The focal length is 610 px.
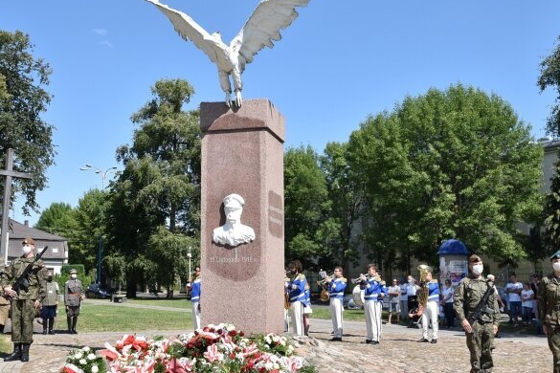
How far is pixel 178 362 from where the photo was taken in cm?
789

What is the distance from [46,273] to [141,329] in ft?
25.2

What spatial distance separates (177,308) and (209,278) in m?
24.2

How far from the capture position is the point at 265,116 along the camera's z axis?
10.2 m

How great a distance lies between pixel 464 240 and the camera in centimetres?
3386

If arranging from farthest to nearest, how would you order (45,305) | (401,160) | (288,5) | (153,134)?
(153,134) > (401,160) > (45,305) > (288,5)

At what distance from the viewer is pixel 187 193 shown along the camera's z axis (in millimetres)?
42295

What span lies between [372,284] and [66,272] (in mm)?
48958

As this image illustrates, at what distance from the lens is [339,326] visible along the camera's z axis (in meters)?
15.0

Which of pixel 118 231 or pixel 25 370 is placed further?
pixel 118 231

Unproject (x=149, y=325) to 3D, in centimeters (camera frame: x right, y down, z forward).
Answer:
(-423, 453, 1980)

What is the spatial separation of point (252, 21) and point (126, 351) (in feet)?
17.8

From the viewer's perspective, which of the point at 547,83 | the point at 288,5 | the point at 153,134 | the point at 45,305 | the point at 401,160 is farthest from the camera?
the point at 153,134

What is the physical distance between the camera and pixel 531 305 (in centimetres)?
2147

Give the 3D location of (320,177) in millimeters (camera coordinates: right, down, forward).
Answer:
(3126, -713, 47506)

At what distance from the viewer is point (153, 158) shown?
44916mm

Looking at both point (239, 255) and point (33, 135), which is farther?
point (33, 135)

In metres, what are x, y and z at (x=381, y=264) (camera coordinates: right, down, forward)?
(7.85, 6.03, 47.42)

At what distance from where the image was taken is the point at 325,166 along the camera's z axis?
49193 mm

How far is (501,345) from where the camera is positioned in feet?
50.7

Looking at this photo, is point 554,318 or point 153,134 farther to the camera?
point 153,134

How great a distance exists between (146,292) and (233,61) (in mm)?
56440

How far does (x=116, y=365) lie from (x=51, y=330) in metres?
9.18
